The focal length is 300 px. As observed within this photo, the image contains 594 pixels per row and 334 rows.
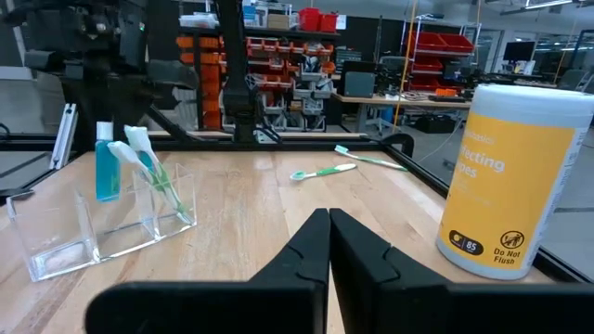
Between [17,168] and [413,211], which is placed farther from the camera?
[17,168]

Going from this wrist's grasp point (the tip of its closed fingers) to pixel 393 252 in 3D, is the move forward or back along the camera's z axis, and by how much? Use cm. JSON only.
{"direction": "back", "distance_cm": 4.1}

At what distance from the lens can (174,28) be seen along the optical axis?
12.929 ft

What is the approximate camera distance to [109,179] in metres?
0.337

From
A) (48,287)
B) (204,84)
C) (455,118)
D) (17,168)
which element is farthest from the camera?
(455,118)

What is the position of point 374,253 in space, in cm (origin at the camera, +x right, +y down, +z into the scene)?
(1.8, 2.0, 6.9)

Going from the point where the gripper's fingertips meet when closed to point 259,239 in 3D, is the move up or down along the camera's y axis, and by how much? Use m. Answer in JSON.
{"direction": "down", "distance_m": 0.076}

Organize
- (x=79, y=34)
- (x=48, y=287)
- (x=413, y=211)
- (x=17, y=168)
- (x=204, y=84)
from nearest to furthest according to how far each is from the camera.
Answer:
(x=79, y=34) → (x=48, y=287) → (x=413, y=211) → (x=17, y=168) → (x=204, y=84)

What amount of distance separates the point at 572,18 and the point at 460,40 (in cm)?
185.3

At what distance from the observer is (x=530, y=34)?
16.418 feet

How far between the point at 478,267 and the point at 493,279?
2.1cm

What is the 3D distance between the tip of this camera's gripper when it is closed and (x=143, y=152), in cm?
28.0

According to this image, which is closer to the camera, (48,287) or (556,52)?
(48,287)

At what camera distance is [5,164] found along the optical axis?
2.018 ft

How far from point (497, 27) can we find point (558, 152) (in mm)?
6178

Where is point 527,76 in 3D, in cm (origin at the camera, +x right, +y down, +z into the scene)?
(378.0, -150.8, 483.8)

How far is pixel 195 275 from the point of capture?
0.329 metres

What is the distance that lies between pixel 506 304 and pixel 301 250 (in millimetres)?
44

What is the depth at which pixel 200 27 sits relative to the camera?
2.474 metres

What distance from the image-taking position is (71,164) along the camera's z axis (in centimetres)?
60.4

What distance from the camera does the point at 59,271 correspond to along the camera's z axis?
322 mm

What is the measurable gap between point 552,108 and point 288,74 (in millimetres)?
2207

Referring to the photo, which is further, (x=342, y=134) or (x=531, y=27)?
(x=531, y=27)

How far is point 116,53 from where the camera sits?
309 mm

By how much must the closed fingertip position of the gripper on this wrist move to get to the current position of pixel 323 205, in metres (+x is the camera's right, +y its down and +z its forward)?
(0.034, 0.043, 0.391)

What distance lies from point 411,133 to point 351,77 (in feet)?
8.837

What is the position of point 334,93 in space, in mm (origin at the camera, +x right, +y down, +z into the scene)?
(301, -604, 2395)
